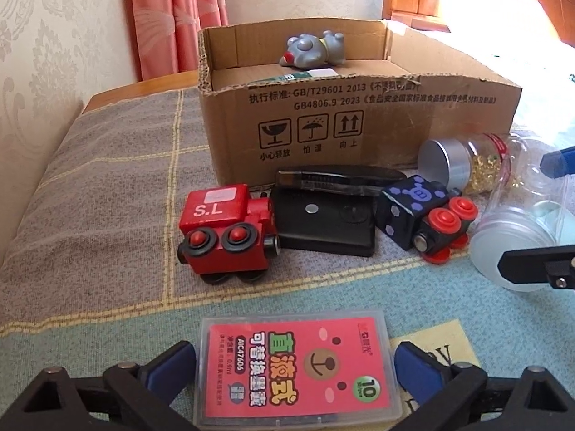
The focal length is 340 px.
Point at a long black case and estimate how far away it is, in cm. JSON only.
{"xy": [339, 178], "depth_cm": 19.9}
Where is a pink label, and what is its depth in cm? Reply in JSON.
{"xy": [294, 372], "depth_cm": 14.0}
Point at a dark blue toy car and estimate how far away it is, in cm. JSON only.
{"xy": [427, 214], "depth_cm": 18.0}
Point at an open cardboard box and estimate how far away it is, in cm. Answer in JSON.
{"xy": [358, 119], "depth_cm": 20.1}
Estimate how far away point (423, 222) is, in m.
0.179
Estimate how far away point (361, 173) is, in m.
0.205
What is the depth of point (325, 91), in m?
0.180
